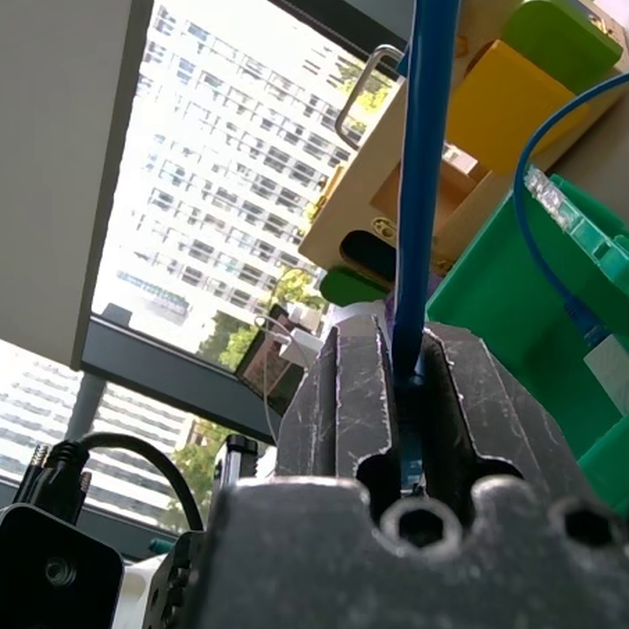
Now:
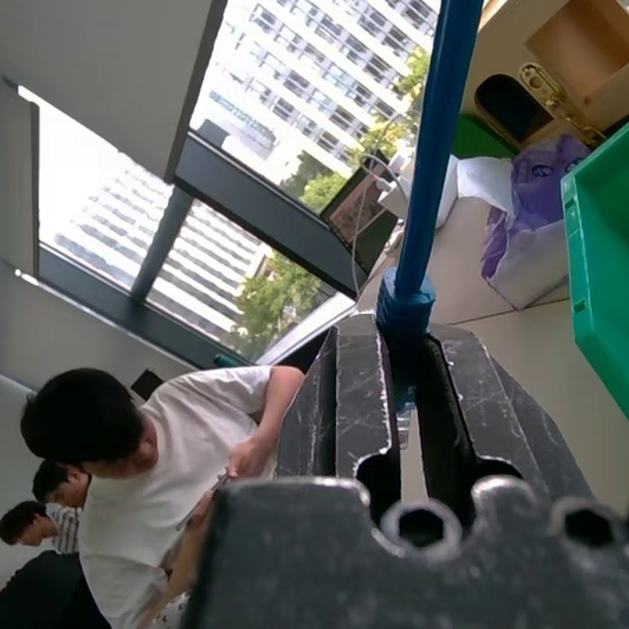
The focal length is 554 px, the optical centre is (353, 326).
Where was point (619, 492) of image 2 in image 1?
hidden
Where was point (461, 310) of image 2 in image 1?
hidden
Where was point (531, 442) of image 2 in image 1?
on the gripper
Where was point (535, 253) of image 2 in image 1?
hidden
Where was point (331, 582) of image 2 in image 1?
on the gripper
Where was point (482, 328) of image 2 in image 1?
hidden
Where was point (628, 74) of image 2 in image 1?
[461, 214]
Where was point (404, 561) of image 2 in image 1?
on the gripper
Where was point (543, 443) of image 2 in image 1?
on the gripper
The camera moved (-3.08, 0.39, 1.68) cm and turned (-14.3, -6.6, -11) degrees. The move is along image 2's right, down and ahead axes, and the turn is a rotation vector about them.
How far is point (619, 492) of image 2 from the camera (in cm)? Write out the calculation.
Match in image 1: hidden, so can't triangulate
Depth by eye ≈ 26.5 cm
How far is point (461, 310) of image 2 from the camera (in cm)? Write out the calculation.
Match in image 1: hidden, so can't triangulate
Depth by eye ≈ 53.1 cm
